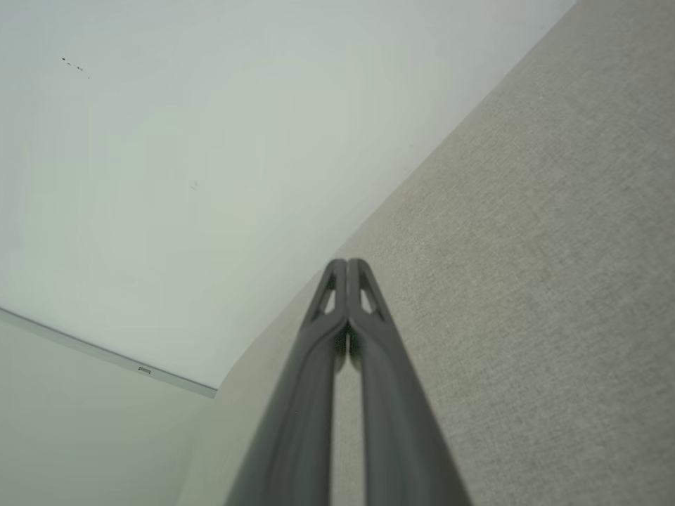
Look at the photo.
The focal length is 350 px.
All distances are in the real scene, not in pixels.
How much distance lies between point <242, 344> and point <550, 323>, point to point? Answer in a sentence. Point <550, 323> lies at a distance from point <242, 344> of about 90.6 cm.
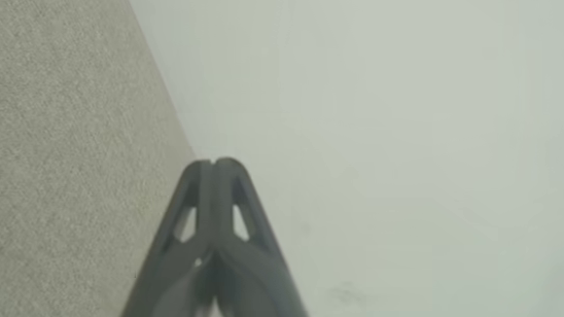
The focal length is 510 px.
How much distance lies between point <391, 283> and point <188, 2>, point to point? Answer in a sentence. Point <188, 2> lies at a distance from point <391, 283> of about 60.3 cm.
